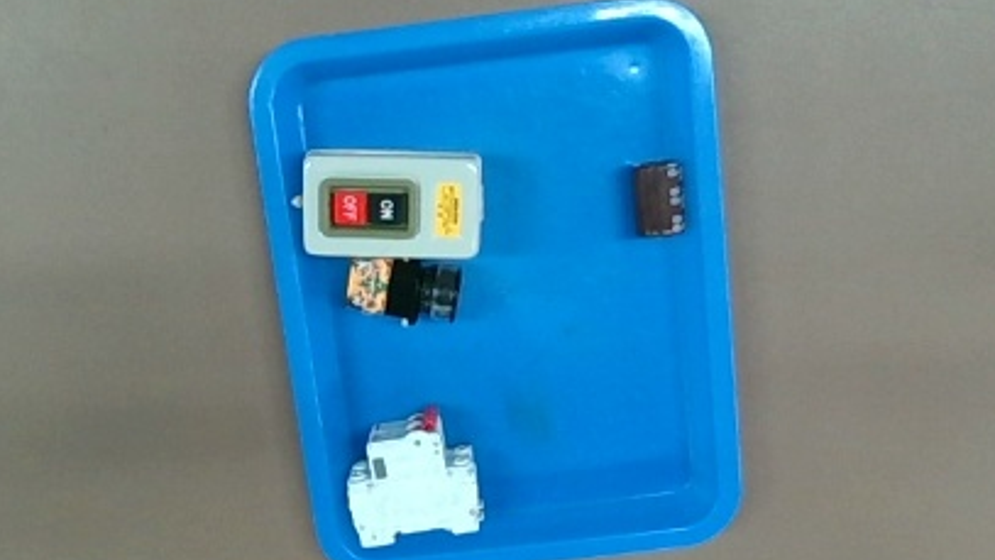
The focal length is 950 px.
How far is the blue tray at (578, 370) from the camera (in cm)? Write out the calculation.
Real span ≈ 26.2 cm
Opposite edges: (282, 317), (724, 264)
Span in the image = sqrt((724 - 282)^2 + (317 - 264)^2) = 445 px
Distance = focal length * real span / span in the image = 950 * 26.2 / 445 = 55.9 cm
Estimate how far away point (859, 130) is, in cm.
56.8
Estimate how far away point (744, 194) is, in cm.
57.7
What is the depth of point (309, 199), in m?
0.523
